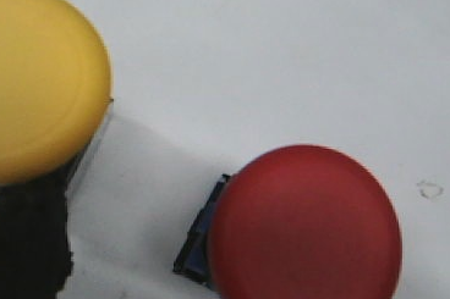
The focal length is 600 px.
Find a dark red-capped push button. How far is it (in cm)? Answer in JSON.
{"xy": [306, 244], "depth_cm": 11.5}
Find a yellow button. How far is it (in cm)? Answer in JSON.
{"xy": [1, 73], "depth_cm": 11.0}
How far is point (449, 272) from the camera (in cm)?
20.1
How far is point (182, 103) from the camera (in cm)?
19.4
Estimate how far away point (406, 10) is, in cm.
22.8
